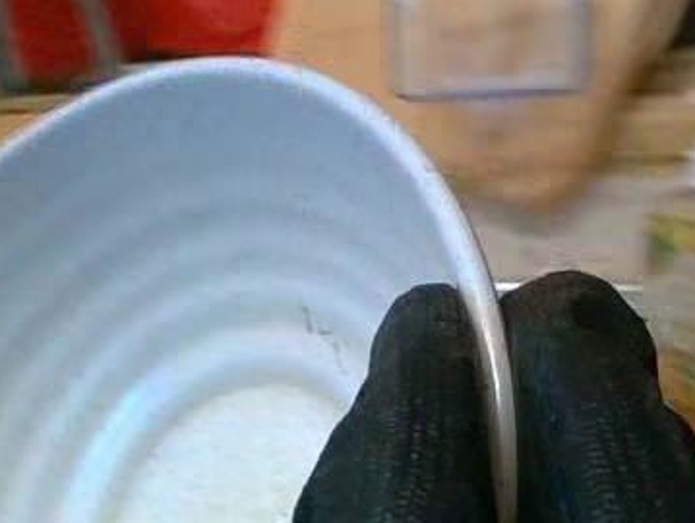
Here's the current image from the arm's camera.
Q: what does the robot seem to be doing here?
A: gripping a bowl by its rim
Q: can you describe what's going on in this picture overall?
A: a gripper with two dark, textured fingers is pinching the rim of a pale, ridged container, seen from close up. the background is blurry, with a tan area, a clear-looking rectangular thing and a patch of red at the top left.
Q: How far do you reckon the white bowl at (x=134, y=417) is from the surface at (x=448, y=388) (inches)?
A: 4.7 inches
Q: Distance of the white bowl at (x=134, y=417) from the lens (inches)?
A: 6.9 inches
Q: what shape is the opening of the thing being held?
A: it looks round, with a smoothly curved rim.
